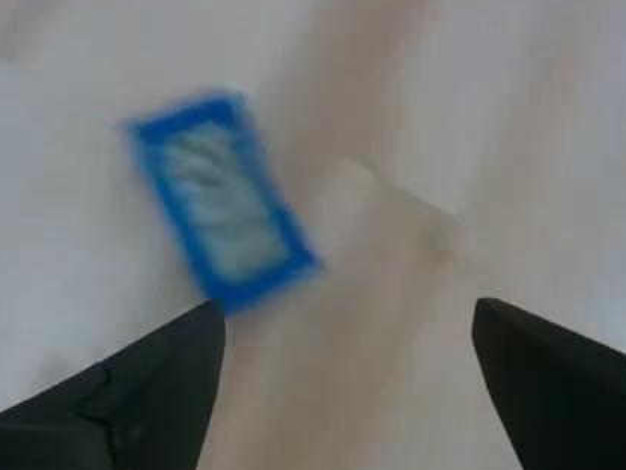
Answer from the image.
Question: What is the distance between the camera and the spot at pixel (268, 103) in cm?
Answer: 17 cm

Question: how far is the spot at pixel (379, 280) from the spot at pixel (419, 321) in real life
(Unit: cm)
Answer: 2 cm

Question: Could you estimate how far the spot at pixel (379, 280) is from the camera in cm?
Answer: 17 cm

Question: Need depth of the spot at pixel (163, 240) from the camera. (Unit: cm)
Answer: 16 cm

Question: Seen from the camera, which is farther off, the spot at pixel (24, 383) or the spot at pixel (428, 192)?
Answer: the spot at pixel (428, 192)

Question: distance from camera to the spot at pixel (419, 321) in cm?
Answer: 17 cm

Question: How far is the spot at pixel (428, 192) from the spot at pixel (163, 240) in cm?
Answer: 10 cm

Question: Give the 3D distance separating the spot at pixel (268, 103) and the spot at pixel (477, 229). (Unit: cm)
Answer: 9 cm

